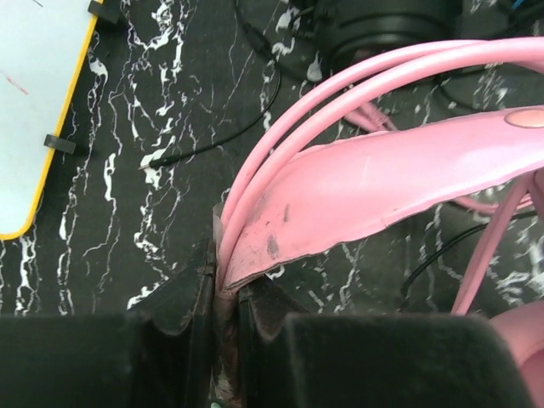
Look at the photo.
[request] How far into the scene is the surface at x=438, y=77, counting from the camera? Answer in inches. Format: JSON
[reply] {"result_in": 13.0}
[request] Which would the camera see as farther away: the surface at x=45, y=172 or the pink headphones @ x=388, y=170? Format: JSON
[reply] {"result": "surface at x=45, y=172"}
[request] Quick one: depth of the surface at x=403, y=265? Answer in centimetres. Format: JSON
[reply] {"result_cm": 32.5}
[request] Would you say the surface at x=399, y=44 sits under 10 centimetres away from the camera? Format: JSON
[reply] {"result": false}
